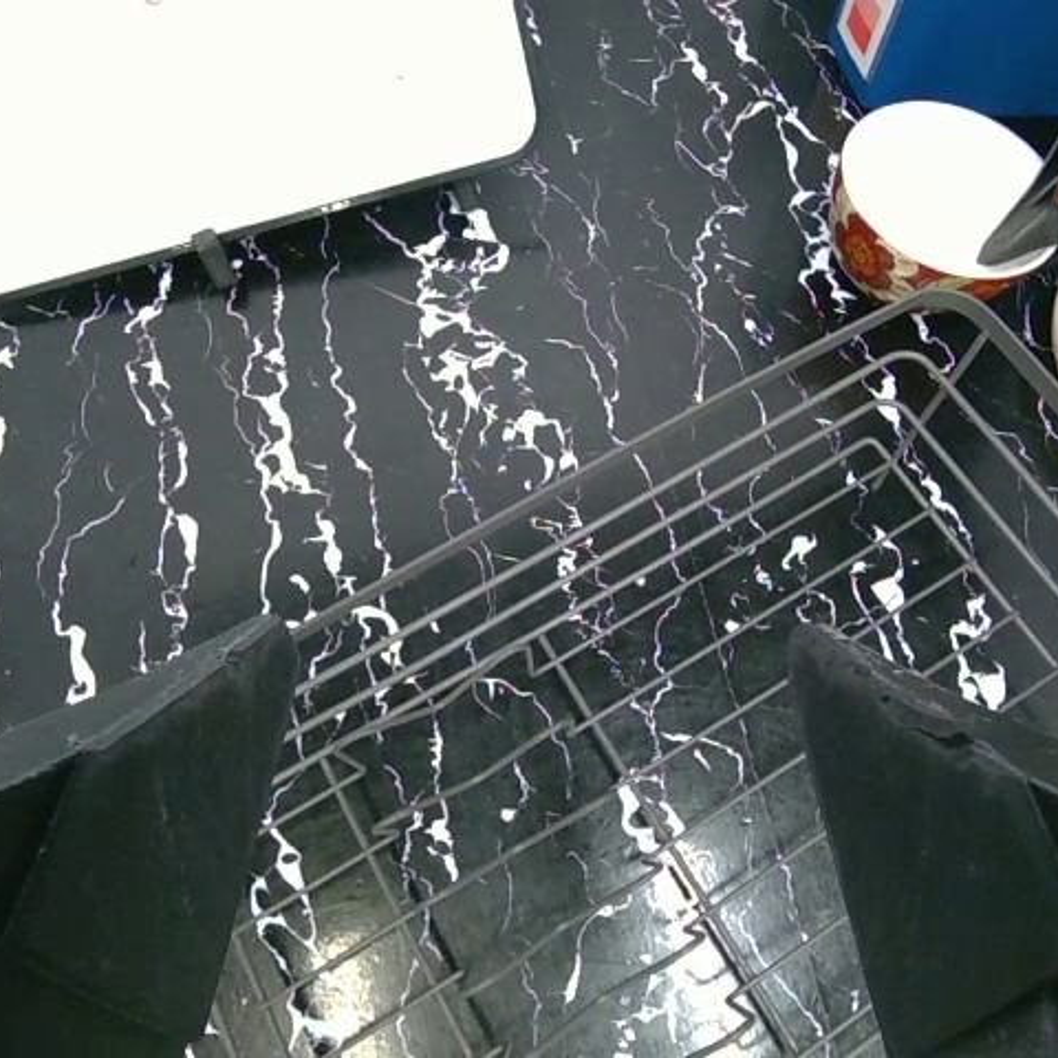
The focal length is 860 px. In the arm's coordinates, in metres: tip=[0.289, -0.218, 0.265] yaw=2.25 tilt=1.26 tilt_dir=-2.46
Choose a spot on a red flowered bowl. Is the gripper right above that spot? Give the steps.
Red flowered bowl: pixel (931, 175)
Where the gripper would land: (542, 801)
Gap right in the image ≈ 0.194 m
Gap up in the image ≈ 0.304 m
Image right, in the arm's axes = (cos(yaw), sin(yaw)) = (cos(2.25), sin(2.25)) = (-0.628, 0.778)
Image up, in the arm's axes = (-sin(yaw), cos(yaw)) = (-0.778, -0.628)
Move = gap right × image right + gap up × image up = 0.194 × (-0.628, 0.778) + 0.304 × (-0.778, -0.628) = (-0.358, -0.040) m
Target = tip + move = (0.289, -0.218) + (-0.358, -0.040) = (-0.069, -0.258) m
Length of the move = √((-0.358)² + (-0.040)²) = 0.360 m
Lined up (within 0.02 m)? 0.360 ≥ 0.02, so no
